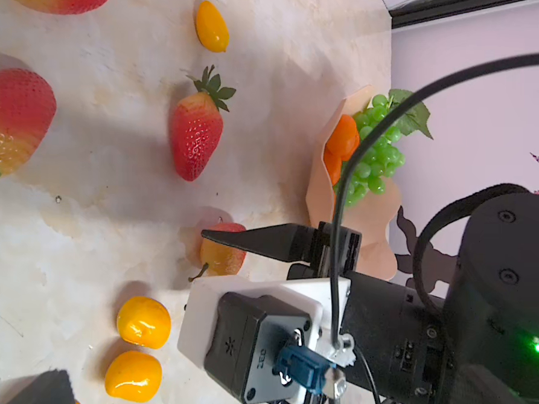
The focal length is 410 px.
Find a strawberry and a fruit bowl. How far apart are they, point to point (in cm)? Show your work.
Strawberry: pixel (195, 124), depth ≈ 27.8 cm
Fruit bowl: pixel (368, 217), depth ≈ 56.3 cm
Difference in the image plane ≈ 21.8 cm
Depth difference = 56.3 - 27.8 = 28.5 cm
Straight-line distance = √(difference in the image plane² + depth difference²) = √(21.8² + 28.5²) = 35.9 cm
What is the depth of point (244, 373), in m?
0.147
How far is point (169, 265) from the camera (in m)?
0.287
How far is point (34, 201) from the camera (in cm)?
20.8
